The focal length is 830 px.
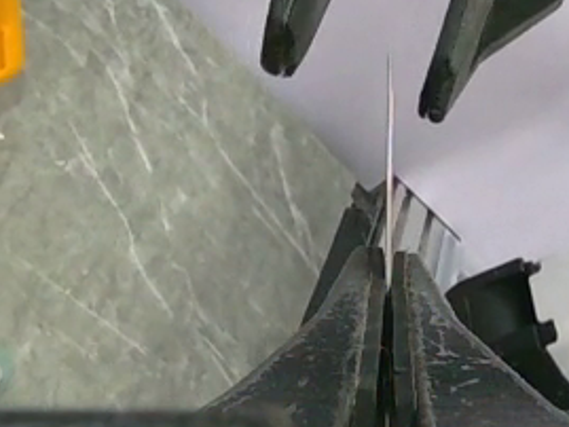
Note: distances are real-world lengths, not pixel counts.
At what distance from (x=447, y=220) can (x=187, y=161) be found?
12.10 inches

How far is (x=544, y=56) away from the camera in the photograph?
2.187ft

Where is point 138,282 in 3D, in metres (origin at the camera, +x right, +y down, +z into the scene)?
(-0.079, 0.038, 0.477)

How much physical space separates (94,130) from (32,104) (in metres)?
0.040

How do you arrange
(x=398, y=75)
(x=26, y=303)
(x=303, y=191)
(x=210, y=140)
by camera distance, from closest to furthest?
(x=26, y=303) → (x=210, y=140) → (x=303, y=191) → (x=398, y=75)

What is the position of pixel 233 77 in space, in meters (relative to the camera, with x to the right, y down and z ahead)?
(-0.039, -0.110, 0.672)

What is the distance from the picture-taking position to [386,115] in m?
0.734

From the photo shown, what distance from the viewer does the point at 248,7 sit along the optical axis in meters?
0.715

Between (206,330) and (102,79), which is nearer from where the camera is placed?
(206,330)

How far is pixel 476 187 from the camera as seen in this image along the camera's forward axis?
2.467 ft

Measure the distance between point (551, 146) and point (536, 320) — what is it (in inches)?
12.08

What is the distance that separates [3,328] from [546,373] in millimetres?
269

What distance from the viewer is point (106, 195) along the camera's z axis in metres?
0.498

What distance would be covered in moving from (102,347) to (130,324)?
24 millimetres

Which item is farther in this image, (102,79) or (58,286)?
(102,79)

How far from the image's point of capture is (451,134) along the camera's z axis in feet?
2.389

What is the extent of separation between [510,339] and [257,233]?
20.4cm

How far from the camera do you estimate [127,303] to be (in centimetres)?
46.2

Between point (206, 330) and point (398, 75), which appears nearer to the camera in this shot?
point (206, 330)

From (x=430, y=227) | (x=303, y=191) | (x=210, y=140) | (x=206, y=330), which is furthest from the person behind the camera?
(x=430, y=227)

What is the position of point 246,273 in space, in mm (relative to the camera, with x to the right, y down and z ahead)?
(-23, 38, 544)

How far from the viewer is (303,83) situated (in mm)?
738

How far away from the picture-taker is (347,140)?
0.757m
